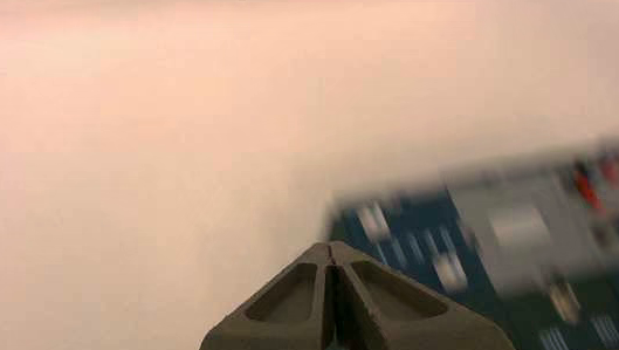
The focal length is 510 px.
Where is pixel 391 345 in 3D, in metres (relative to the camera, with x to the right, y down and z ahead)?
(0.013, 0.028, 0.083)

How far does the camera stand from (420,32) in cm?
70.0

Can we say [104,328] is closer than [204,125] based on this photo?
Yes

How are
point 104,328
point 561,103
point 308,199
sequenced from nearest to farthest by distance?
point 104,328 < point 308,199 < point 561,103

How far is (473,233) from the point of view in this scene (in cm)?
44.0

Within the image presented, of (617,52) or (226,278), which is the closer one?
(226,278)

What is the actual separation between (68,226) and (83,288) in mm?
70

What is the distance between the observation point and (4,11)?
0.598 metres

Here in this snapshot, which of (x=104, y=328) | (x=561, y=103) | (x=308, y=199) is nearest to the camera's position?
(x=104, y=328)

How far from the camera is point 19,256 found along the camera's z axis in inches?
18.49

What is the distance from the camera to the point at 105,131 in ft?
1.840

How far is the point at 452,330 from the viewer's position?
8.5cm

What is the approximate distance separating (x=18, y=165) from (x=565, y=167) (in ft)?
1.821

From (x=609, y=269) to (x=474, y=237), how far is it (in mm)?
114

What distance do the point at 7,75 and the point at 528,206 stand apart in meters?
0.595

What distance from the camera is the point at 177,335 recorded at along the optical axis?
442 millimetres

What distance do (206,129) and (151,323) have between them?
225mm

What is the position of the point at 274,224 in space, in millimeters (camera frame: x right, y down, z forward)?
(-36, 50, 511)

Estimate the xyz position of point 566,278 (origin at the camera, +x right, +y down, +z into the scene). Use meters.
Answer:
(0.213, 0.085, 0.423)

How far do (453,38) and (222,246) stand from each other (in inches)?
16.97

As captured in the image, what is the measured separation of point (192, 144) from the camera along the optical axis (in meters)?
0.561

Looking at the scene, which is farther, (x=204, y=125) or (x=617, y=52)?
(x=617, y=52)

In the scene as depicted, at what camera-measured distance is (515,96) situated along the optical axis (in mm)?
642
